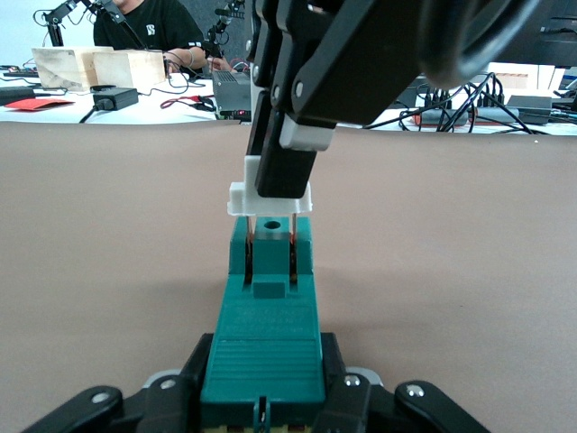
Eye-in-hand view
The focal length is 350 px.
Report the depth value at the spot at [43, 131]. Roughly 51.3cm.
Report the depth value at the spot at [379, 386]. Roughly 12.1cm.
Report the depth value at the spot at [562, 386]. Roughly 15.6cm.
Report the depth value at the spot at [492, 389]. Roughly 15.4cm.
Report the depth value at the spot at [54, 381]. Roughly 15.2cm.
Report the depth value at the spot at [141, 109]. Roughly 68.1cm.
